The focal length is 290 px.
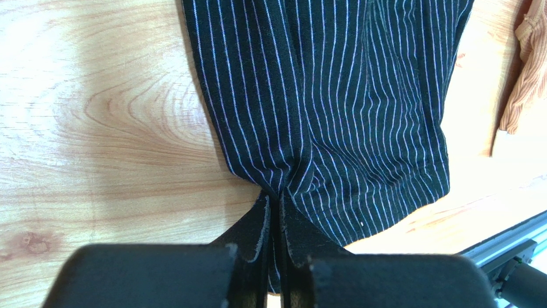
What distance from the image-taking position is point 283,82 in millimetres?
131

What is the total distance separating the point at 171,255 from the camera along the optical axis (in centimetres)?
3.4

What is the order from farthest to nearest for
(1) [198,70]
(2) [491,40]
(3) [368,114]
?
(2) [491,40] → (3) [368,114] → (1) [198,70]

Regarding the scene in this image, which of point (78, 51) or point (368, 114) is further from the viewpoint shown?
point (368, 114)

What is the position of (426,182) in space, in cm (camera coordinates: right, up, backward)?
(11.8, -2.2, -21.6)

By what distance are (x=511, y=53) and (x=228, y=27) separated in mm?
253

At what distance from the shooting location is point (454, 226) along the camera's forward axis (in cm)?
29.4

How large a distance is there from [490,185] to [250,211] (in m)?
0.318

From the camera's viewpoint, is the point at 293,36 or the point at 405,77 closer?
the point at 293,36

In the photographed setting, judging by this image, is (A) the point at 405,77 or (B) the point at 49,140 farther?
(A) the point at 405,77

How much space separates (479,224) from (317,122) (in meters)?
0.298

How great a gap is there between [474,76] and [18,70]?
273mm

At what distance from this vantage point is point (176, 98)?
4.52 inches

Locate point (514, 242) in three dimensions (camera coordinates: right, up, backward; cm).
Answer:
(36.3, -13.4, -41.9)

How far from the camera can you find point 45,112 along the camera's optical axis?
0.312ft

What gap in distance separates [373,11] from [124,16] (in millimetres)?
122

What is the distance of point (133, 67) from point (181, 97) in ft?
0.065

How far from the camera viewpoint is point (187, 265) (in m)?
0.033

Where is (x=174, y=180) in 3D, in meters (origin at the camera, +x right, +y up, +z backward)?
(-0.044, -0.012, -0.125)

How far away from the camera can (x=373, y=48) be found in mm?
159

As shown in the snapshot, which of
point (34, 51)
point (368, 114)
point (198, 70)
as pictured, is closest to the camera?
point (34, 51)

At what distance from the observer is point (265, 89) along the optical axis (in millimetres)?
130

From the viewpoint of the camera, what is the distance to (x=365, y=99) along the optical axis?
0.540 ft
